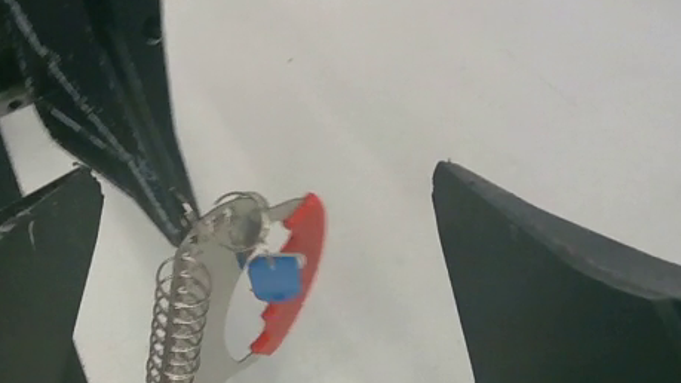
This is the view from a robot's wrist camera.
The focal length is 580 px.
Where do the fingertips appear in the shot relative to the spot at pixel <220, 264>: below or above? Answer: above
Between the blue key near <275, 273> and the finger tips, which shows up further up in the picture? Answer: the finger tips
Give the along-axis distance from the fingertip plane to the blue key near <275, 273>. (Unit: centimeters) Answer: 2.1 centimeters
